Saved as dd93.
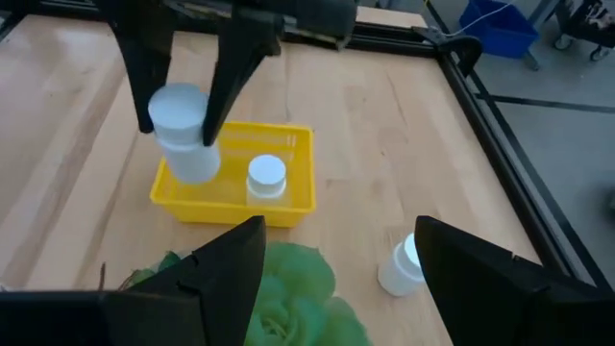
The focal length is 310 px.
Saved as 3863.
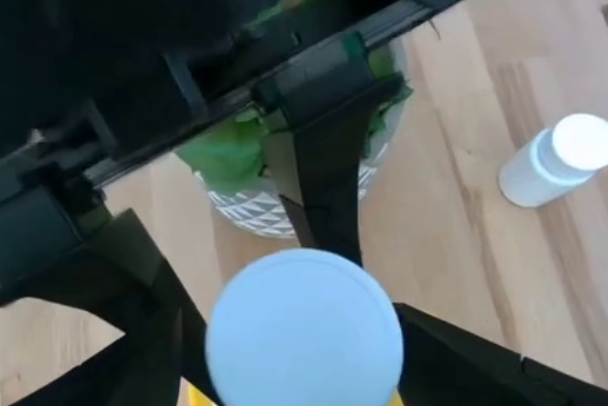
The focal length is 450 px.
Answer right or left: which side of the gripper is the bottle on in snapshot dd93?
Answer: left
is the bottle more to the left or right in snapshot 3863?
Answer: right
